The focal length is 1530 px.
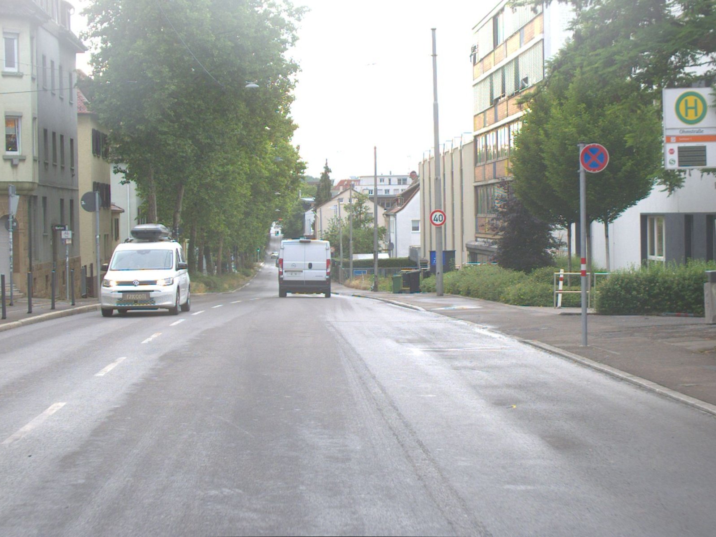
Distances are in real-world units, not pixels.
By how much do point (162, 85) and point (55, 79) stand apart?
8454 mm

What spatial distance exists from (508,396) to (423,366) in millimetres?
4126

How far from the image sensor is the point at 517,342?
2538cm

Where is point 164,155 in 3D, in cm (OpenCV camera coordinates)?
(-762, -443, 6013)

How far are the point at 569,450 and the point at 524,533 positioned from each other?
3436mm

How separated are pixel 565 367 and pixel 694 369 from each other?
191 centimetres

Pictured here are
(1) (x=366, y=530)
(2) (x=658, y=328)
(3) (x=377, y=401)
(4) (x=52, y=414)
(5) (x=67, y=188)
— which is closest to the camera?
(1) (x=366, y=530)

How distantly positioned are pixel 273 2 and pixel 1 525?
2227 inches

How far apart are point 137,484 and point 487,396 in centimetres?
668

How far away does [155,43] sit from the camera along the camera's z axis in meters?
57.8

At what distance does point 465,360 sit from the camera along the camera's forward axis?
822 inches

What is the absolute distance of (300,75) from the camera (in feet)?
204

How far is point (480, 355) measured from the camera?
856 inches

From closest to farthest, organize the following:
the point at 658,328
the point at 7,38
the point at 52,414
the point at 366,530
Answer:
the point at 366,530
the point at 52,414
the point at 658,328
the point at 7,38

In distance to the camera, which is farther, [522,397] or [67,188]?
[67,188]

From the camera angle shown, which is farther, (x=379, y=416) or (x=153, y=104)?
(x=153, y=104)

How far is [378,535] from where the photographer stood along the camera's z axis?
8185 mm

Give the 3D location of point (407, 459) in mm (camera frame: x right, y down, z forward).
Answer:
(354, 1369, 11057)

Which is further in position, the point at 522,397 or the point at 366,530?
the point at 522,397

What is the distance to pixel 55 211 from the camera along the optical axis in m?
64.8

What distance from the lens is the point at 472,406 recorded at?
14.7 meters

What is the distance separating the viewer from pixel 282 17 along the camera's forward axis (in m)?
63.6

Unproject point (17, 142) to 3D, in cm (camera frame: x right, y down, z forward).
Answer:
(-1318, -484, 5903)
